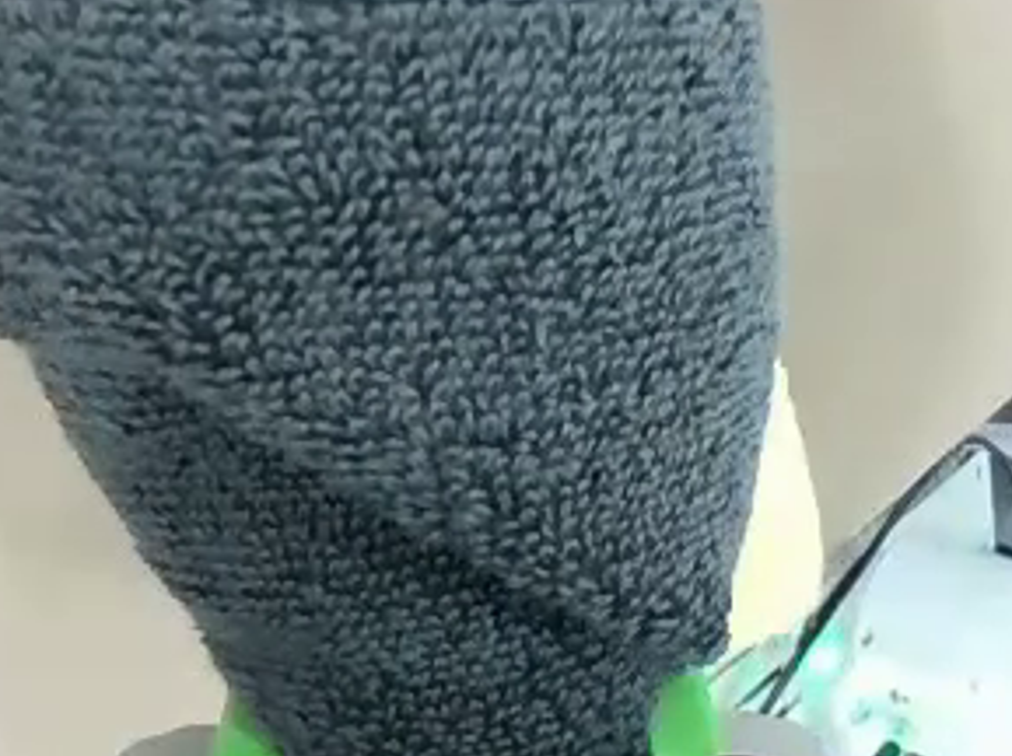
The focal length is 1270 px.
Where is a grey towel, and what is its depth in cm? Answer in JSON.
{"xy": [316, 40], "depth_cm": 7.9}
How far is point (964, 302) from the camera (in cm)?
54.1
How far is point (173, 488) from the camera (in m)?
0.10
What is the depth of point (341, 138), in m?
0.08
